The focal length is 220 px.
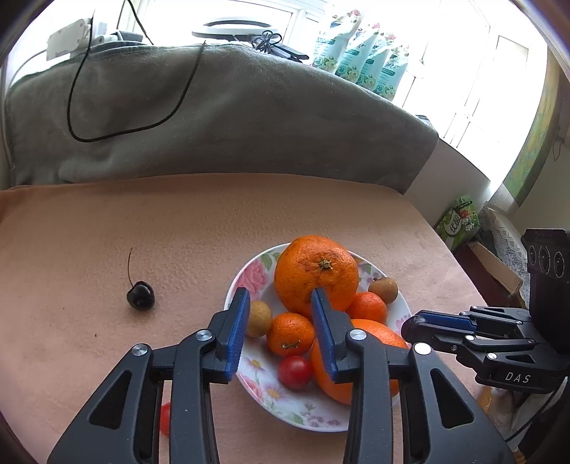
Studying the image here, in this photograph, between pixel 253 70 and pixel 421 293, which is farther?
pixel 421 293

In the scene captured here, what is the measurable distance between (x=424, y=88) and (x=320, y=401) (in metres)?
1.671

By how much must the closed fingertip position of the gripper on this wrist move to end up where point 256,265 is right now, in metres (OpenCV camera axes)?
(-0.022, -0.010, 0.063)

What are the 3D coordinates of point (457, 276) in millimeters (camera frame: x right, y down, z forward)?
(328, 72, 305)

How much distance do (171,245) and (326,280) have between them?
0.526 feet

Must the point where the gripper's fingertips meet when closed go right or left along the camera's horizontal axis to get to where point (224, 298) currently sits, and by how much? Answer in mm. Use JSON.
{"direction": "left", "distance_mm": 51}

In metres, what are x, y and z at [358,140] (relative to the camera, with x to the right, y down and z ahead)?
(0.132, -0.164, 0.331)

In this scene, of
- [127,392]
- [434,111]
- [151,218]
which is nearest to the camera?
[127,392]

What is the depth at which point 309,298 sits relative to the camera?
158 mm

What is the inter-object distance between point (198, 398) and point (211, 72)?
11.23 inches

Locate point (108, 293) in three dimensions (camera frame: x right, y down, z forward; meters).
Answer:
(-0.160, 0.052, 0.152)

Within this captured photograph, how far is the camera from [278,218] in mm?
286

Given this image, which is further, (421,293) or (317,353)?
(421,293)

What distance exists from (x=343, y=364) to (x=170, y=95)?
0.289 m

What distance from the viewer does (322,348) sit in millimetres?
82

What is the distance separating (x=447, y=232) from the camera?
2.089 feet

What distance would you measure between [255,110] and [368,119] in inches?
7.45

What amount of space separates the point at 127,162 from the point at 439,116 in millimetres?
1922

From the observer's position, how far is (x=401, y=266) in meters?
0.283

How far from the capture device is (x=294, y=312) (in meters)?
0.168

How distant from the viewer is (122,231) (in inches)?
7.92

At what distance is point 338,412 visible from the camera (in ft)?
0.379

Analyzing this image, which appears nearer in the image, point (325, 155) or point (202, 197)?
point (202, 197)

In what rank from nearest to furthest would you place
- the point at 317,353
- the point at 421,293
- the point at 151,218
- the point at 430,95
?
1. the point at 317,353
2. the point at 151,218
3. the point at 421,293
4. the point at 430,95

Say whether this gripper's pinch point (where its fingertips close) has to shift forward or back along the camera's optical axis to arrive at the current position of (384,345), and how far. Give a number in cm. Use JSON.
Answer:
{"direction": "back", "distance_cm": 5.8}

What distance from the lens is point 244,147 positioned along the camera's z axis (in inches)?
10.68

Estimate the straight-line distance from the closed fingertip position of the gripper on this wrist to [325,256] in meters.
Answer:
0.054
